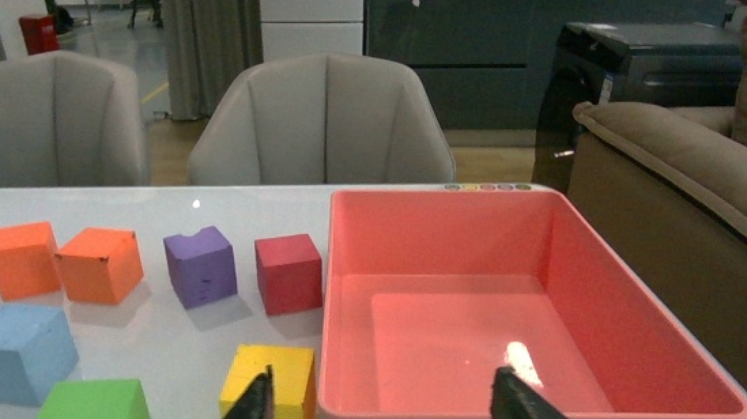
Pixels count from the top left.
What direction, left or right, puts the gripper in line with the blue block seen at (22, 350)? That's left.
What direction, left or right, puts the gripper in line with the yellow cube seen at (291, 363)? That's left.
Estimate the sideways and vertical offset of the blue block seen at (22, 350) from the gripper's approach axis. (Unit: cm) It's 24 cm left and 21 cm down.
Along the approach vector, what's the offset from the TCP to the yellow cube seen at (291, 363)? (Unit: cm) Estimated 24 cm.
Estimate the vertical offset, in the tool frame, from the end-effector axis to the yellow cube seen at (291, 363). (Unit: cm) Move the gripper 20 cm down.
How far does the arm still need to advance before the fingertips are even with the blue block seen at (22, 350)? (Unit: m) 0.26 m more.
